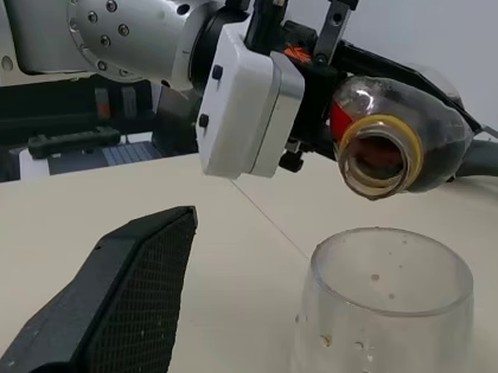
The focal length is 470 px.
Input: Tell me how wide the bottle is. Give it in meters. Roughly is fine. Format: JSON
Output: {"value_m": 0.06}
